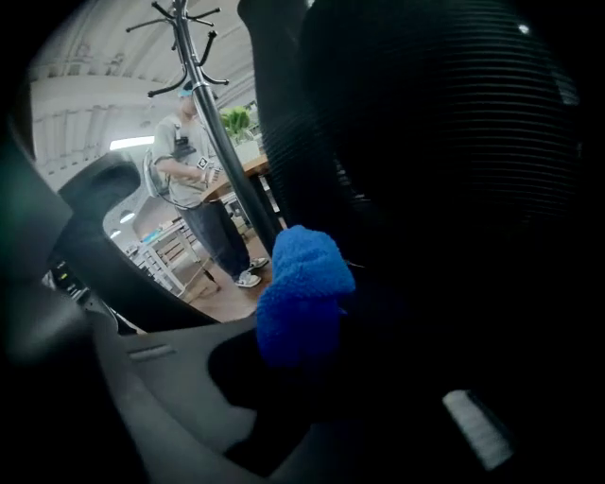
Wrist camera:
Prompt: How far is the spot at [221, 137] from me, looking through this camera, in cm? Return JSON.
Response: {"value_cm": 29.2}

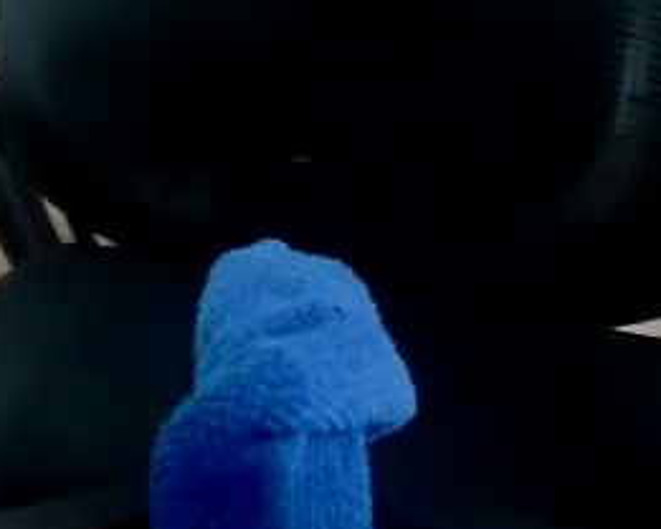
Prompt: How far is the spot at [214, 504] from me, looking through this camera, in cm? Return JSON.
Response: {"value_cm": 6.1}

